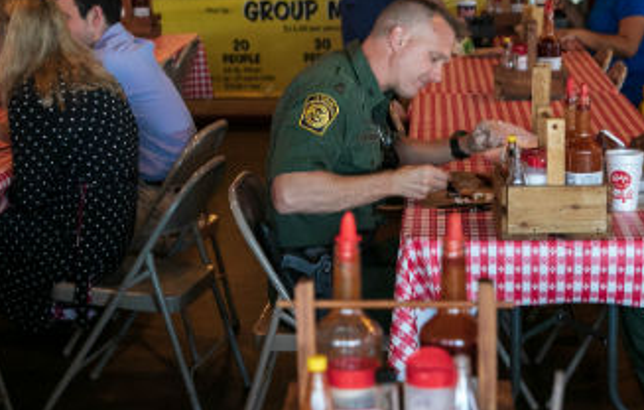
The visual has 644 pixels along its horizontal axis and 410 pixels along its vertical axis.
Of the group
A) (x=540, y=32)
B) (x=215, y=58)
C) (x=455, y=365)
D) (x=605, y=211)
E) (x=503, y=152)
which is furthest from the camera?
(x=215, y=58)

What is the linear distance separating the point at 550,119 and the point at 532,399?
4.82ft

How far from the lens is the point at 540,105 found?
152 inches

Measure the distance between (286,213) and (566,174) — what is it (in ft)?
2.60

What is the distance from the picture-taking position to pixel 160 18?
28.9 ft

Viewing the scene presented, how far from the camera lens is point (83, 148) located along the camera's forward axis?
4.08 metres

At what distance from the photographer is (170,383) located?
14.5 ft

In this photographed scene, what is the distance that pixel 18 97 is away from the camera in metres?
4.07

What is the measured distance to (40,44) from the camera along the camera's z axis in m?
4.18

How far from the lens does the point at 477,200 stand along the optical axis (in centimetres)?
333

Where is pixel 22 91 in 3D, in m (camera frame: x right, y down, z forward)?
(-0.92, -0.35, 4.08)

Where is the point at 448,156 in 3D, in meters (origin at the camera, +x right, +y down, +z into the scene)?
(0.39, -0.15, 4.09)

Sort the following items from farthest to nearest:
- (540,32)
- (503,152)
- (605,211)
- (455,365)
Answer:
(540,32) > (503,152) > (605,211) > (455,365)

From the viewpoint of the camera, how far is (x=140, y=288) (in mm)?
3882

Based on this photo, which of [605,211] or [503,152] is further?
[503,152]

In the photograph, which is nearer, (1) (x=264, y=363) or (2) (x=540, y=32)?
(1) (x=264, y=363)

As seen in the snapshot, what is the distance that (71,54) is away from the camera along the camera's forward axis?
4229mm

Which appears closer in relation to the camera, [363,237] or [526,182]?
[526,182]

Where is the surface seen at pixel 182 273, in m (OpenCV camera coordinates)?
(-0.42, 0.21, 4.03)

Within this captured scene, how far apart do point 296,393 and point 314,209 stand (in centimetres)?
166

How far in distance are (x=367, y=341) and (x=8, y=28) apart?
8.98 ft

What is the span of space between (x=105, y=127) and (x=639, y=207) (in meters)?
1.71

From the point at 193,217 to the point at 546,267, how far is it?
131cm
